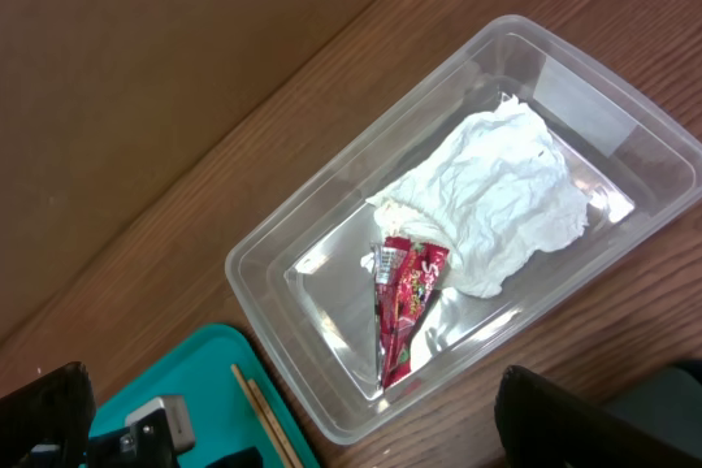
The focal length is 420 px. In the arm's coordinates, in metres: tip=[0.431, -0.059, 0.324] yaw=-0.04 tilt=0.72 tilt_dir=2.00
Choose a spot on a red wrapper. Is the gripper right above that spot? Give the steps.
Red wrapper: at (410, 261)
Going straight down, the gripper lands at: (427, 335)
Gap right in the image ≈ -0.006 m
Gap up in the image ≈ 0.063 m
Image right, in the arm's axes = (cos(yaw), sin(yaw)) = (cos(-0.04), sin(-0.04)) = (0.999, -0.040)
Image up, in the arm's axes = (-sin(yaw), cos(yaw)) = (0.040, 0.999)
Move = gap right · image right + gap up · image up = -0.006 · (0.999, -0.040) + 0.063 · (0.040, 0.999) = (-0.003, 0.063) m
New position = tip + move = (0.431, -0.059) + (-0.003, 0.063) = (0.428, 0.004) m
Distance to move = √((-0.003)² + 0.063²) = 0.063 m
Lined up (within 0.02 m)? 0.063 ≥ 0.02, so no
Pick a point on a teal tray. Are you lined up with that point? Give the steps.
Teal tray: at (190, 375)
Going straight down, the gripper lands at: (427, 335)
Gap right in the image ≈ -0.266 m
Gap up in the image ≈ -0.050 m
Image right, in the arm's axes = (cos(yaw), sin(yaw)) = (cos(-0.04), sin(-0.04)) = (0.999, -0.040)
Image up, in the arm's axes = (-sin(yaw), cos(yaw)) = (0.040, 0.999)
Move = gap right · image right + gap up · image up = -0.266 · (0.999, -0.040) + (-0.050) · (0.040, 0.999) = (-0.268, -0.039) m
New position = tip + move = (0.431, -0.059) + (-0.268, -0.039) = (0.163, -0.098) m
Distance to move = √((-0.268)² + (-0.039)²) = 0.271 m
Lined up (within 0.02 m)? 0.271 ≥ 0.02, so no
